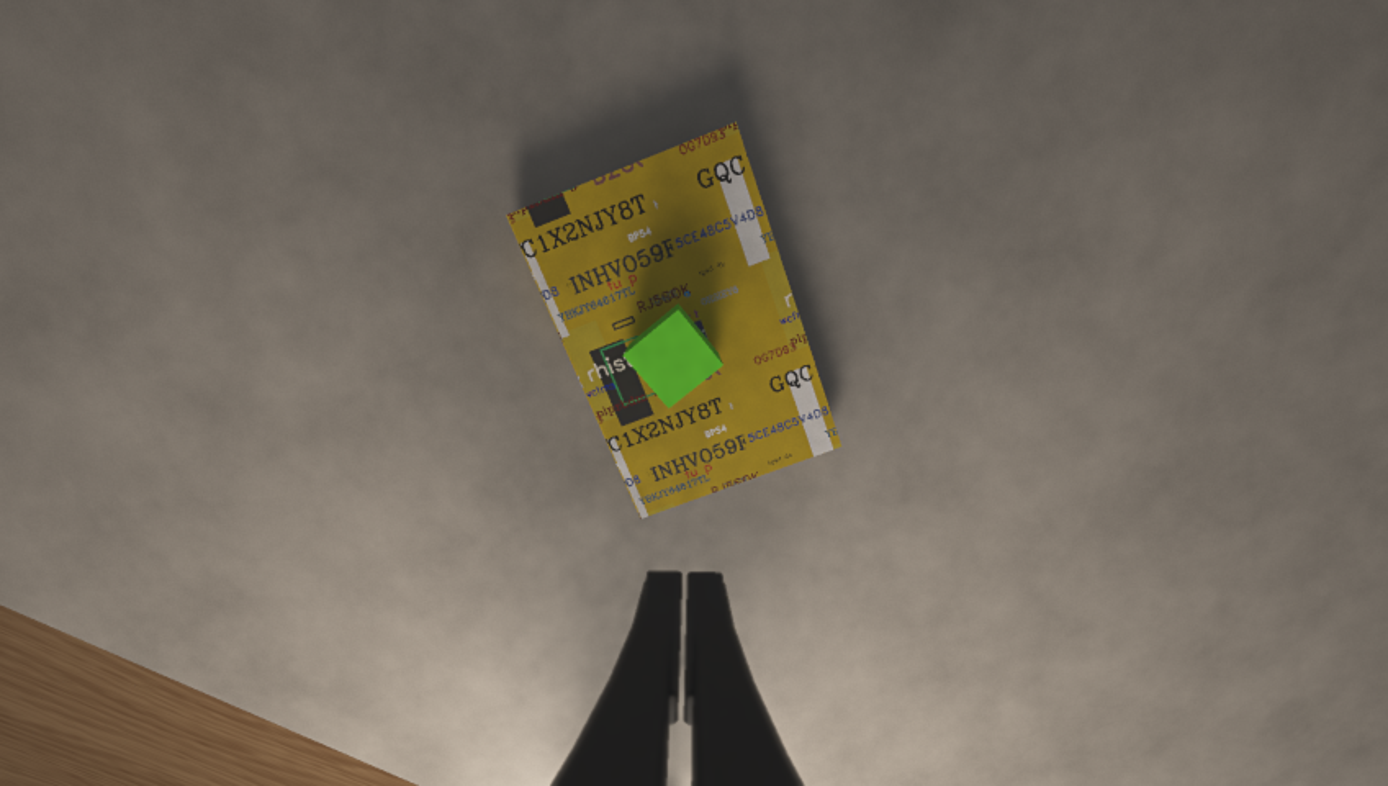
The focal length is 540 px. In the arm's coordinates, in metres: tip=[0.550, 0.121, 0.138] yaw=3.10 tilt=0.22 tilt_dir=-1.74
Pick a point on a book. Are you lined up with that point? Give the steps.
Book: at (725, 287)
Spot straight below the gripper: (680, 372)
Error right in the image ≈ 0.023 m
Error up in the image ≈ 0.038 m
Image right, in the arm's axes = (cos(yaw), sin(yaw)) = (cos(3.10), sin(3.10)) = (-0.999, 0.042)
Image up, in the arm's axes = (-sin(yaw), cos(yaw)) = (-0.042, -0.999)
Move = error right × image right + error up × image up = 0.023 × (-0.999, 0.042) + 0.038 × (-0.042, -0.999) = (-0.025, -0.037) m
Target = tip + move = (0.550, 0.121) + (-0.025, -0.037) = (0.525, 0.084) m
Distance to move = √((-0.025)² + (-0.037)²) = 0.045 m
Lined up (within 0.02 m)? 0.045 ≥ 0.02, so no
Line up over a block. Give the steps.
Block: at (673, 356)
Spot straight below the gripper: (680, 372)
Error right in the image ≈ -0.003 m
Error up in the image ≈ 0.008 m
Image right, in the arm's axes = (cos(yaw), sin(yaw)) = (cos(3.10), sin(3.10)) = (-0.999, 0.042)
Image up, in the arm's axes = (-sin(yaw), cos(yaw)) = (-0.042, -0.999)
Move = error right × image right + error up × image up = -0.003 × (-0.999, 0.042) + 0.008 × (-0.042, -0.999) = (0.003, -0.008) m
Target = tip + move = (0.550, 0.121) + (0.003, -0.008) = (0.553, 0.113) m
Distance to move = √(0.003² + (-0.008)²) = 0.009 m
Lined up to begin with (within 0.02 m)? 0.009 < 0.02, so yes
